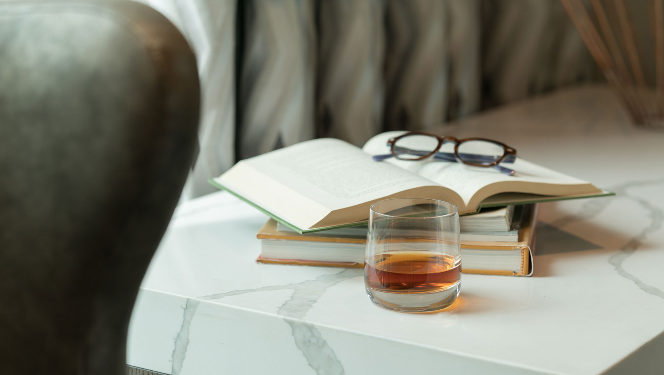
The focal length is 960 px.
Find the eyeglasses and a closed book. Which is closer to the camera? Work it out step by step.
Eyeglasses: pixel (450, 150), depth ≈ 88.4 cm
Closed book: pixel (356, 250), depth ≈ 76.6 cm
Comparison: 76.6 < 88.4
Answer: closed book
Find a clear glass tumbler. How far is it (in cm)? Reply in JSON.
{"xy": [412, 255], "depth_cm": 67.7}
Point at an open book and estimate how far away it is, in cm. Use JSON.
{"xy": [366, 181], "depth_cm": 78.0}
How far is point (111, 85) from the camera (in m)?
0.517
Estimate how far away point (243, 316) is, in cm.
69.1
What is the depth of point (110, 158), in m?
0.519
